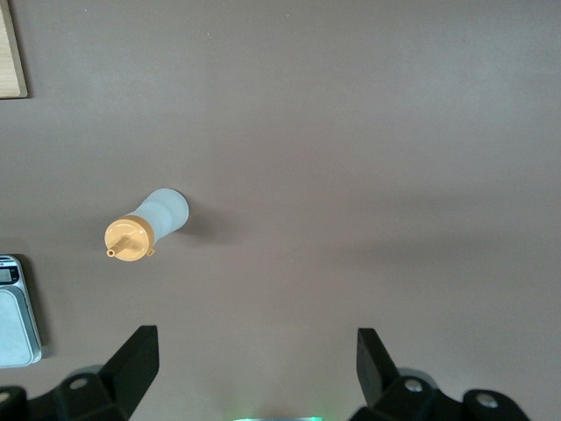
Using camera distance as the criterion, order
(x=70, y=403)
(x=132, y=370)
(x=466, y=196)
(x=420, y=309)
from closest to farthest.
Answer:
(x=70, y=403) → (x=132, y=370) → (x=466, y=196) → (x=420, y=309)

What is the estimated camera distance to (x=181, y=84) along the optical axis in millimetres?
507

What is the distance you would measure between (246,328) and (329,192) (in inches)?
11.19

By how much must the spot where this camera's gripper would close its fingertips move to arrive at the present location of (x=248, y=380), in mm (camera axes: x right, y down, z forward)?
(-53, 257, 472)

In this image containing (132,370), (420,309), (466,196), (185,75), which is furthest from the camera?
(420,309)

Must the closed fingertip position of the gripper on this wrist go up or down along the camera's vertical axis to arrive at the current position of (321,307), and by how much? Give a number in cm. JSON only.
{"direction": "down", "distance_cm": 10.9}

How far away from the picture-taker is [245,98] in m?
0.51

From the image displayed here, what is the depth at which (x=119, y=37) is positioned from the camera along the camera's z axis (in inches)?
19.31

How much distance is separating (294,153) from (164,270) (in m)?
0.30

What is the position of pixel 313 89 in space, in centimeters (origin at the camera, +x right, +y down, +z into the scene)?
(4.6, -18.4, 51.1)

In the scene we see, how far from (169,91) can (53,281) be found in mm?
386

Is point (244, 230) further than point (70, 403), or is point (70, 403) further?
point (244, 230)

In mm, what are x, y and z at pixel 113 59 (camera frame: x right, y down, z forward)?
(-250, -226, 498)

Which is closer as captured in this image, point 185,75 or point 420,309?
point 185,75

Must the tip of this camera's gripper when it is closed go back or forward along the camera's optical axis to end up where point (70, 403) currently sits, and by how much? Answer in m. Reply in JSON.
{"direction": "back", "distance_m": 0.067}

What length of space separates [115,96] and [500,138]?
600 mm

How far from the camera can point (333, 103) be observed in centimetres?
51.6

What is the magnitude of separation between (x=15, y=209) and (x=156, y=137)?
26.9cm

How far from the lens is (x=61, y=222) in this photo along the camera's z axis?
55.8 centimetres

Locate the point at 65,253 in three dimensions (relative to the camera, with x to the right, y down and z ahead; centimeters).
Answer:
(-36.9, 7.1, 57.1)

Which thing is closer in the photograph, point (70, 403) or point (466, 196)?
point (70, 403)

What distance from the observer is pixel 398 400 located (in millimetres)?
99

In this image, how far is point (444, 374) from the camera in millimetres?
636

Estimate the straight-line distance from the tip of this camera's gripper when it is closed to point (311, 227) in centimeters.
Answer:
40.5

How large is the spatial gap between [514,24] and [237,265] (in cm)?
56.1

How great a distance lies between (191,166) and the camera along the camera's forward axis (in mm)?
537

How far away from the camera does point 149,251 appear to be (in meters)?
0.43
